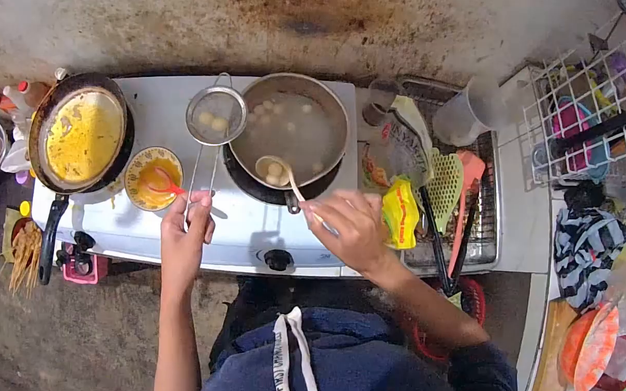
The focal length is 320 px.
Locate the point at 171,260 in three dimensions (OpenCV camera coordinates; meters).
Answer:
(-0.150, 0.072, 0.314)

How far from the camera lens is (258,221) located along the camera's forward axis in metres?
0.57

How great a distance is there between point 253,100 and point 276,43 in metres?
0.13

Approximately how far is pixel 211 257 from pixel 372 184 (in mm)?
368

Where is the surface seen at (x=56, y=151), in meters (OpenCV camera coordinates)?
(-0.534, -0.086, 0.500)

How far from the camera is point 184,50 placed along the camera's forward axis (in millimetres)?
590

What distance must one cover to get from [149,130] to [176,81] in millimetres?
137

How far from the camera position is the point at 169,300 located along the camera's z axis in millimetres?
312

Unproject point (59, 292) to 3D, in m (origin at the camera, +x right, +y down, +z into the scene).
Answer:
(-1.185, 0.498, 1.106)

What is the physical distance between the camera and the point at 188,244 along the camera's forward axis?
1.036 ft

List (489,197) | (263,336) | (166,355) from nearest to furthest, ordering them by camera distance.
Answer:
(166,355), (263,336), (489,197)

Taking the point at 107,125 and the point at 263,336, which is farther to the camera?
the point at 107,125

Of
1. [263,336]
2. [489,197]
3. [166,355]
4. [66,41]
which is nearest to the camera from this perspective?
[166,355]

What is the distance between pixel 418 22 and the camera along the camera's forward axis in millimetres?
490

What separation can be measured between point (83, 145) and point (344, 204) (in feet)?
1.75

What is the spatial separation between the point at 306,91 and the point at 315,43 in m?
0.11

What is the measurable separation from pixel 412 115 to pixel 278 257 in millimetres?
349

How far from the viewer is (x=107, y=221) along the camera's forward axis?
1.776 ft

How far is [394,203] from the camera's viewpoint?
0.55 metres

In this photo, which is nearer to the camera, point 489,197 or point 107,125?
point 107,125

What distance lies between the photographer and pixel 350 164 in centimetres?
61.0

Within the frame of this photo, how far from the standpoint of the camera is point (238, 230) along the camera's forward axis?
57.2 cm

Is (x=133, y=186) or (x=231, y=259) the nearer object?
(x=133, y=186)
